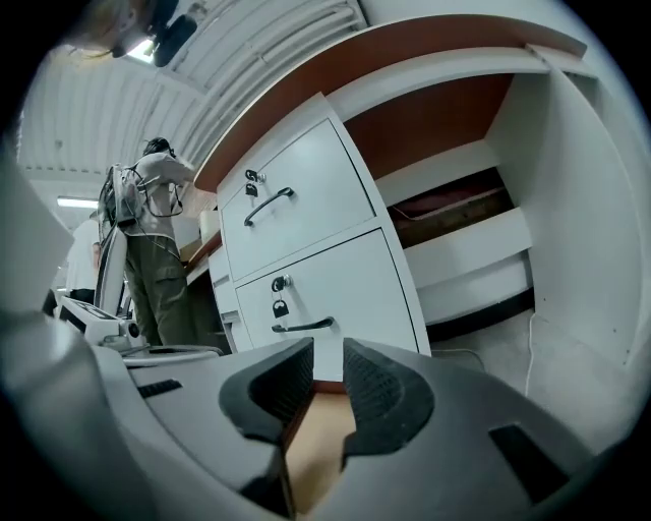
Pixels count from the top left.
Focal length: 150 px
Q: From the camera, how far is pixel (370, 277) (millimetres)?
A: Somewhere near 169 millimetres.
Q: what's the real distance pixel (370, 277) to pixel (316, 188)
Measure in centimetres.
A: About 13.6 centimetres.
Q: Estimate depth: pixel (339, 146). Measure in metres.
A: Roughly 0.179 metres.
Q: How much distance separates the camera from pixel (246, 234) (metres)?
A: Close to 0.271 metres.
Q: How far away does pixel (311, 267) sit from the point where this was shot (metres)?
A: Maybe 0.205 metres.
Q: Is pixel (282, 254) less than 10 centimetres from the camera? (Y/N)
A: N
